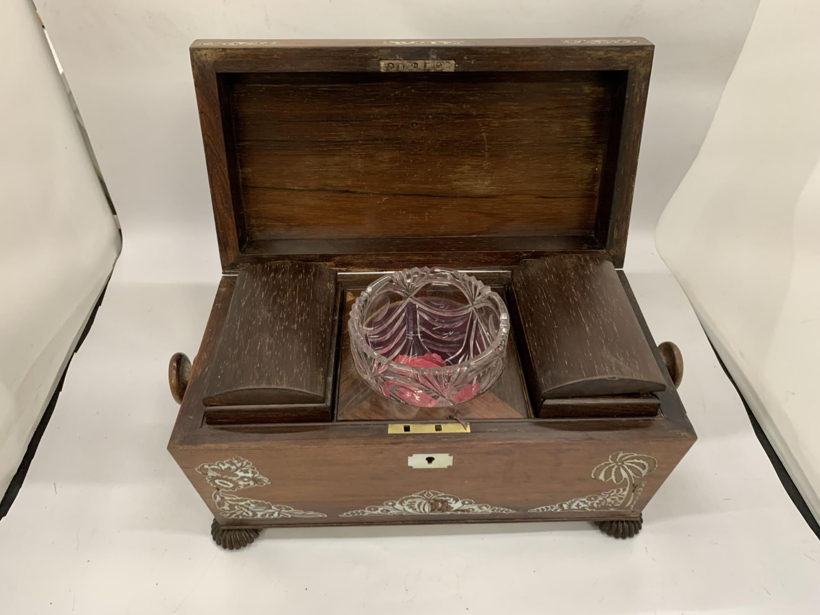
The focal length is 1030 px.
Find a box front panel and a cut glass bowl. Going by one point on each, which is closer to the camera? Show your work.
Box front panel: at (430, 479), depth ≈ 64.4 cm
Cut glass bowl: at (430, 336), depth ≈ 71.0 cm
Comparison: 64.4 < 71.0
Closer to the camera: box front panel
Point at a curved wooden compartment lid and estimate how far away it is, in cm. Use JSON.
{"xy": [276, 346], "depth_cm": 62.9}
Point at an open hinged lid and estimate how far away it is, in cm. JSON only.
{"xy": [420, 149], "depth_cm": 71.1}
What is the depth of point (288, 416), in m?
0.617
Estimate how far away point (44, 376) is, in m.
0.796
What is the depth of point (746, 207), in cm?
83.1
